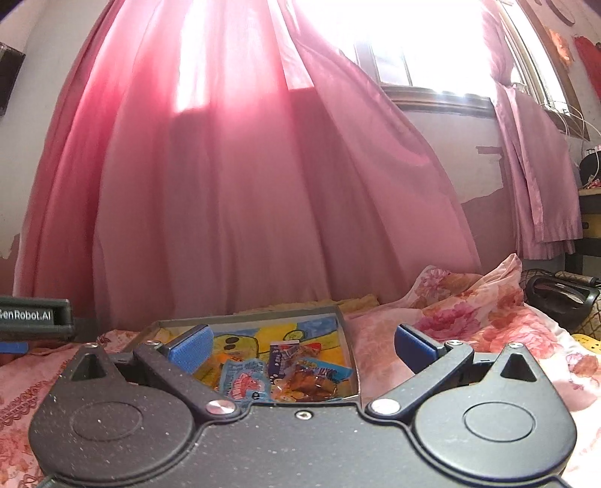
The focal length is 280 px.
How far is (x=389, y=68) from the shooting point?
0.63 metres

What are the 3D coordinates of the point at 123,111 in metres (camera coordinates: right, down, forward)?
(-0.407, -0.335, 0.473)

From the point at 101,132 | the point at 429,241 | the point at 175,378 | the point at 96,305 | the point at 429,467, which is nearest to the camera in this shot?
the point at 429,467

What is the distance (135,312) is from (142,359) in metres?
0.63

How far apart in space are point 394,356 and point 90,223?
707 mm

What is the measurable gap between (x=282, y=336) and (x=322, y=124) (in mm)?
473

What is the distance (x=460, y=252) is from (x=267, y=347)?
0.35 metres

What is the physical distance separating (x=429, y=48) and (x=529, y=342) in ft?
2.74

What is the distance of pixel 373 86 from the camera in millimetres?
439

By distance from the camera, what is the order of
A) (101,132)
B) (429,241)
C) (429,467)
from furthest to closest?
(101,132)
(429,241)
(429,467)

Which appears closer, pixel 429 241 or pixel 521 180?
pixel 429 241

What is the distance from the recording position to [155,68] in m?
0.51

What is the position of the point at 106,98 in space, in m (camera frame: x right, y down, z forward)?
(-0.494, -0.402, 0.484)

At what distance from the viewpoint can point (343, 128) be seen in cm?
45.2

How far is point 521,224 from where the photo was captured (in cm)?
55.1

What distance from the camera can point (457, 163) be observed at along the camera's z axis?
60.6cm

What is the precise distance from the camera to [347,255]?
2.056ft

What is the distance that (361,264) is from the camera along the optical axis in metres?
0.63

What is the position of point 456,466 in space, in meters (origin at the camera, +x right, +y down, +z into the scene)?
(0.028, 0.037, 0.035)

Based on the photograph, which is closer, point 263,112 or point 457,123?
point 263,112

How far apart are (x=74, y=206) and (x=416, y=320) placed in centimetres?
75.0

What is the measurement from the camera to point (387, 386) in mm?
279

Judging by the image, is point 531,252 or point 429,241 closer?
point 429,241
